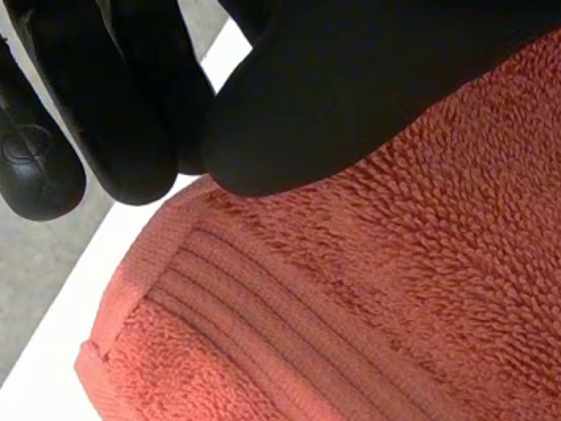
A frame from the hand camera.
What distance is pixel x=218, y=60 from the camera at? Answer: roughly 22.7 inches
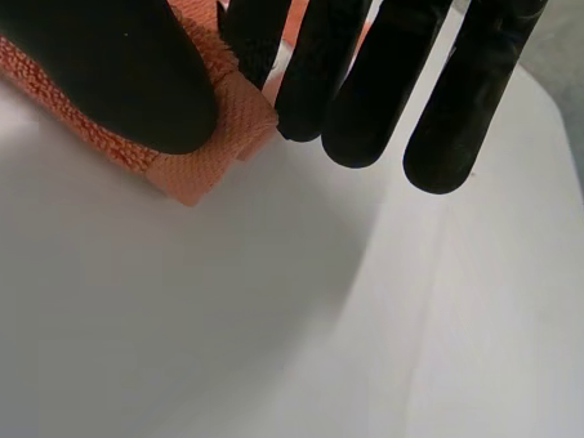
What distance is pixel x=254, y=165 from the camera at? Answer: roughly 6.8 inches
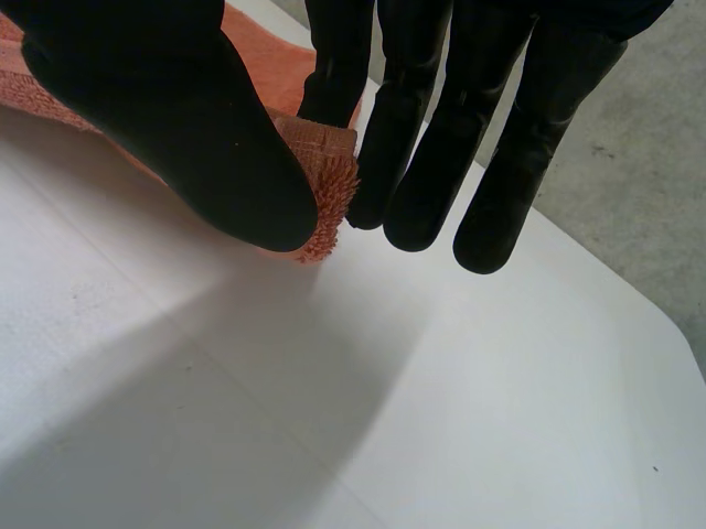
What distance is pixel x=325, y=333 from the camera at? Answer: roughly 8.2 inches
